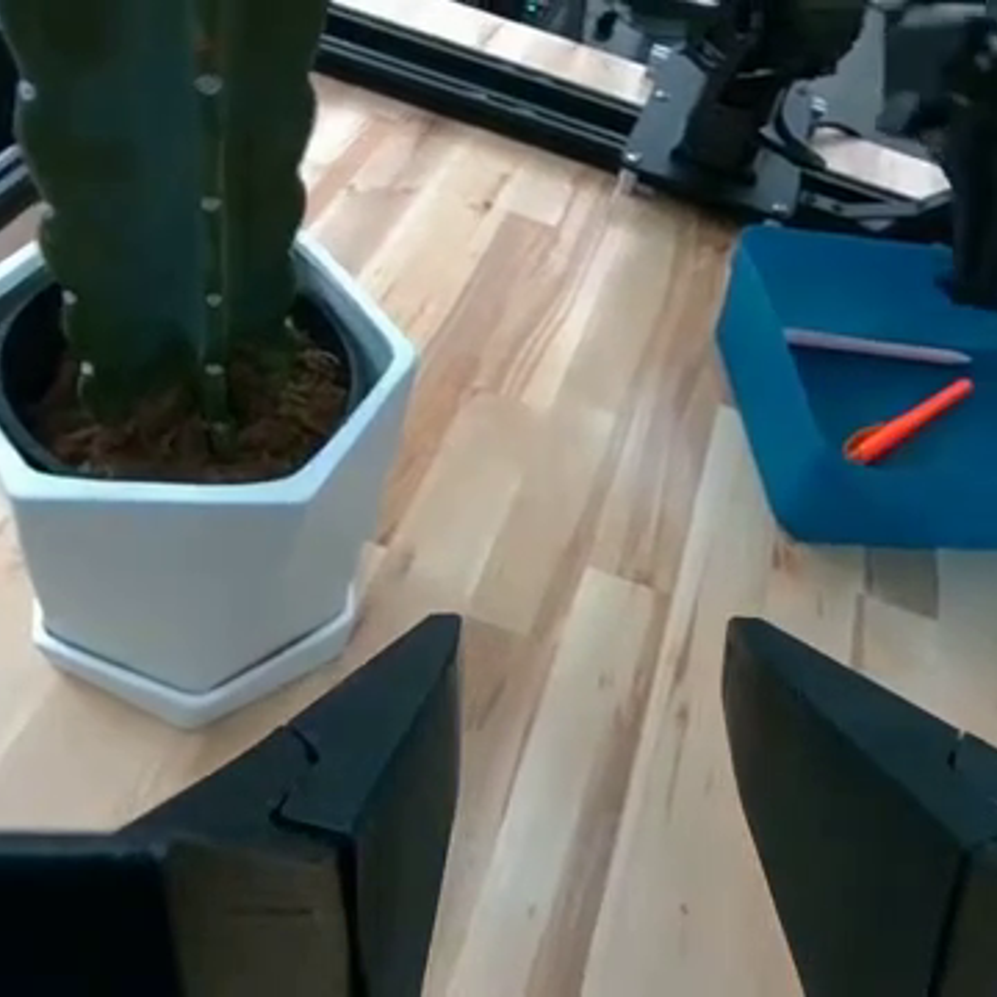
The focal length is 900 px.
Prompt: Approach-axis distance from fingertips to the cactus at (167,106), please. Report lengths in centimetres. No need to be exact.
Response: 11 cm in the pointing direction.

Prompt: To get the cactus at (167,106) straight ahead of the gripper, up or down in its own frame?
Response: You'd move up.

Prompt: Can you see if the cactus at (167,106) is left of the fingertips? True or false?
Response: True

